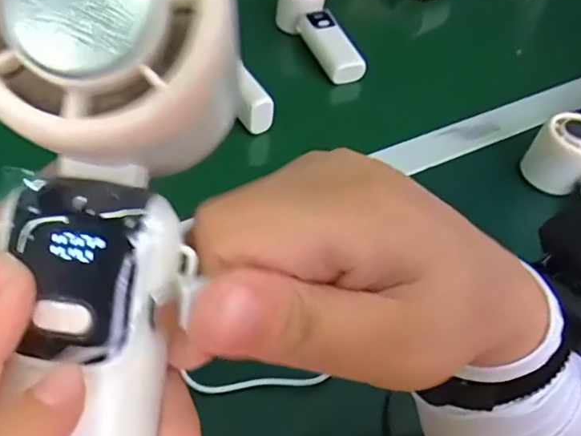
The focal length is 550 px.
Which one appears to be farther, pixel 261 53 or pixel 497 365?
pixel 261 53

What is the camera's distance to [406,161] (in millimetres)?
606

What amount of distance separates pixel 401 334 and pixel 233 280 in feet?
0.147

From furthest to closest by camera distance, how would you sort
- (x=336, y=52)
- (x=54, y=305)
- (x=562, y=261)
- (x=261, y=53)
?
1. (x=261, y=53)
2. (x=336, y=52)
3. (x=562, y=261)
4. (x=54, y=305)

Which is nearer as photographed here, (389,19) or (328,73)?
(328,73)

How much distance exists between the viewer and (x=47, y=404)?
95 mm

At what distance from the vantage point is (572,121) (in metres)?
0.526

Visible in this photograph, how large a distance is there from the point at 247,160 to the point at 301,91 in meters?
0.157

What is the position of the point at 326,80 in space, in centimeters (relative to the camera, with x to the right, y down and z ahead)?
(4.1, -16.1, 66.2)

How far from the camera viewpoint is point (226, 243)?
4.99 inches

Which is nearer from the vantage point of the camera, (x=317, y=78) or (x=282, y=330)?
(x=282, y=330)

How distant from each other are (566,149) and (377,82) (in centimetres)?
47.5

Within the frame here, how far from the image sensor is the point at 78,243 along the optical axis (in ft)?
0.383

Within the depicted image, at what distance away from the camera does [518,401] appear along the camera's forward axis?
0.221 metres

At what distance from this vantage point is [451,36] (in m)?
0.958

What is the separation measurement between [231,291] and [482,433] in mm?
184

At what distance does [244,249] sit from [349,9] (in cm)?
92.6

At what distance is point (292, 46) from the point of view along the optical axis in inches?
28.18

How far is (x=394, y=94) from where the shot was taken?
36.94 inches

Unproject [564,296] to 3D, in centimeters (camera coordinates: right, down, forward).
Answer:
(10.2, 3.0, 21.7)

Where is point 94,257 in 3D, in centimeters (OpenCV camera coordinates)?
(-4.3, 0.9, 11.6)

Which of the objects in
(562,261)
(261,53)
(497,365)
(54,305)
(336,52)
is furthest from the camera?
(261,53)

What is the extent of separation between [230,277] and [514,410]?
15.8cm
